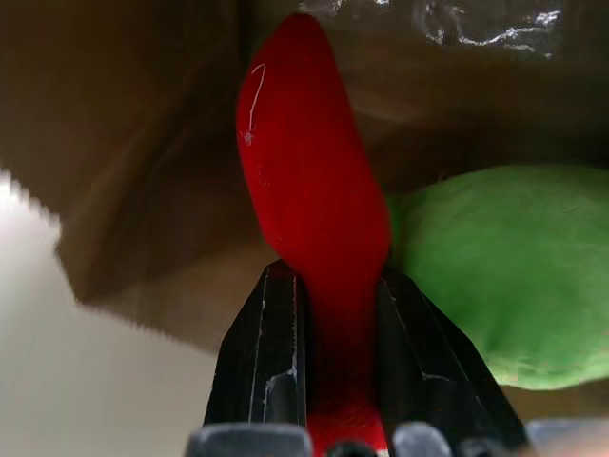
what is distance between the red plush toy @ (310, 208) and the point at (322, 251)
approx. 0.9 centimetres

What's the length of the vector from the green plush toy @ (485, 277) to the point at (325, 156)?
approx. 4.7 centimetres

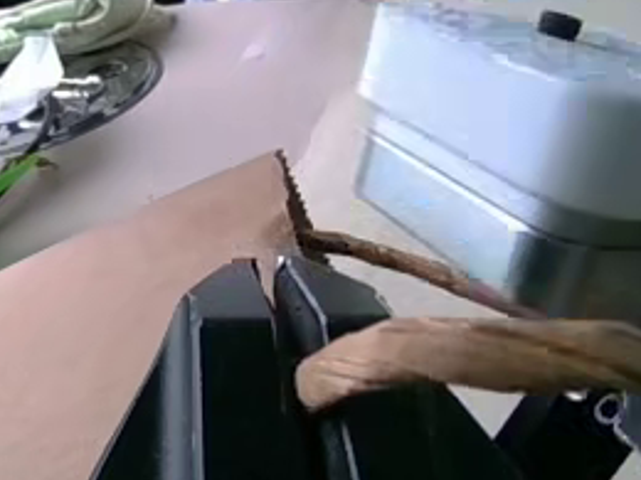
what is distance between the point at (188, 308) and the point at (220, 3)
approx. 75.9 centimetres

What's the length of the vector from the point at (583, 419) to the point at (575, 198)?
approx. 5.4 centimetres

